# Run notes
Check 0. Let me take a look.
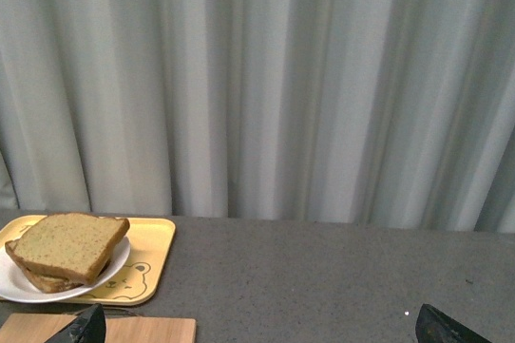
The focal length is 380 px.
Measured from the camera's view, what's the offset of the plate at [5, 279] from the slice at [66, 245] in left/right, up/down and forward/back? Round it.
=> Left 0.09 meters; down 0.05 meters; forward 0.01 meters
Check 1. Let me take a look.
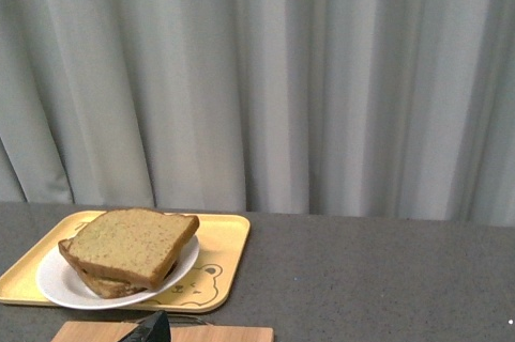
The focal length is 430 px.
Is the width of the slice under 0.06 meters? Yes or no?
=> No
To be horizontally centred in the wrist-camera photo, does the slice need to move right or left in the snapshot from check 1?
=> Right
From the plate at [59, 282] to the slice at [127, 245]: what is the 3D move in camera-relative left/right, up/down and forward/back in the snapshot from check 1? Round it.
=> Right 0.09 meters; up 0.05 meters; back 0.00 meters
